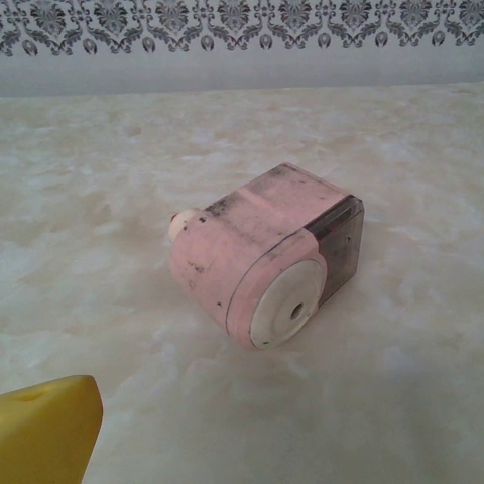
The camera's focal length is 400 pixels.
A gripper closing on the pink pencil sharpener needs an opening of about 87 mm.
